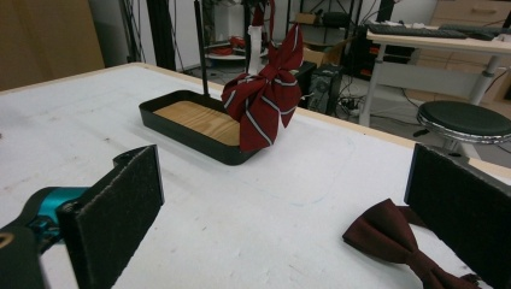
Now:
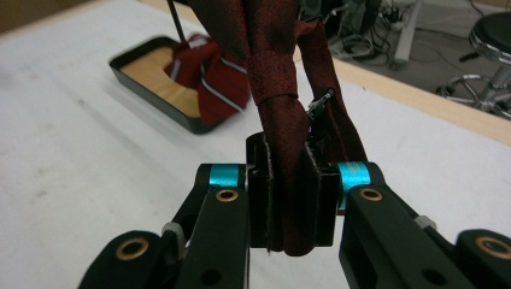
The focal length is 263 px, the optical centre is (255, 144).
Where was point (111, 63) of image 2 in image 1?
[141, 105]
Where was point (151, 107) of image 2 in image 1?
[180, 144]
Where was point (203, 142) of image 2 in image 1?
[237, 171]
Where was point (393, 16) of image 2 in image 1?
[350, 104]
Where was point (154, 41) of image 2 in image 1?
[178, 93]
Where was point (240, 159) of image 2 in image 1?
[276, 184]
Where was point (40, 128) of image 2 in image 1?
[65, 159]
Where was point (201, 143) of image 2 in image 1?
[236, 172]
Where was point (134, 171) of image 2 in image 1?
[174, 194]
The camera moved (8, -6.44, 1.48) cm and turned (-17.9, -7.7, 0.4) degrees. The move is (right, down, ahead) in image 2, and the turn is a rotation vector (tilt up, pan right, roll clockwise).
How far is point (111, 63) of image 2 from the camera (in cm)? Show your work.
Same point in image 1: (141, 105)
Lens distortion: small
With the camera's turn undone = (141, 105) rotated by (17.9, 7.7, -0.4) degrees = (172, 19)
Parallax in x = 172 − 111 = 61 px
Pixels from centre = 172 − 255 = -83 px
Depth = (focal length × move right − pixels from centre × move ahead) ÷ parallax = (263 × 8 − (-83) × 1.48) ÷ 61 = (2104 − (-122.84)) ÷ 61 = 2226.84 ÷ 61 = 36.5 cm
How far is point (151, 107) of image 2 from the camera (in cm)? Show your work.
Same point in image 1: (180, 144)
Lens distortion: small
With the camera's turn undone = (180, 144) rotated by (17.9, 7.7, -0.4) degrees = (214, 61)
Parallax in x = 214 − 151 = 63 px
Pixels from centre = 214 − 255 = -41 px
Depth = (focal length × move right − pixels from centre × move ahead) ÷ parallax = (263 × 8 − (-41) × 1.48) ÷ 63 = (2104 − (-60.68)) ÷ 63 = 2164.68 ÷ 63 = 34.4 cm
